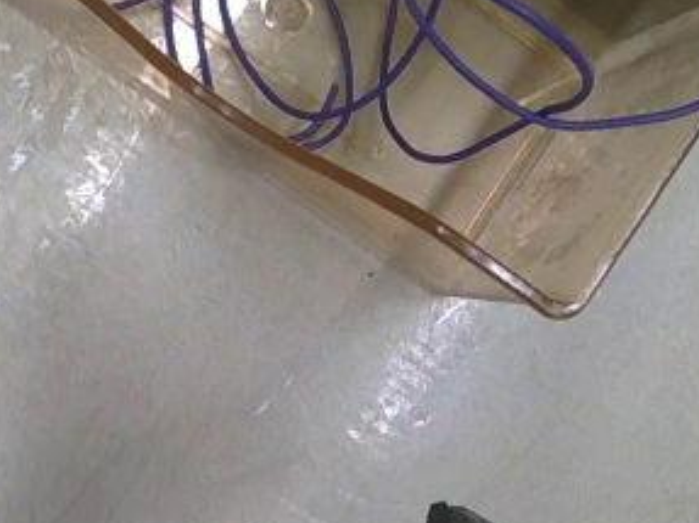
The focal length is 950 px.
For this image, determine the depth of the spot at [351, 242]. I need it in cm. Somewhere near 24.9 centimeters.
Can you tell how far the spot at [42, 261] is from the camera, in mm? Depth: 231 millimeters.
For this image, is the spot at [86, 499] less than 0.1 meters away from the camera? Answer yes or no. No.
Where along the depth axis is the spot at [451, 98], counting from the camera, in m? Around 0.257 meters.
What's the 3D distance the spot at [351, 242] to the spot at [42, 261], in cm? ~7.9 centimeters
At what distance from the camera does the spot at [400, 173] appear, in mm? About 253 millimeters from the camera.
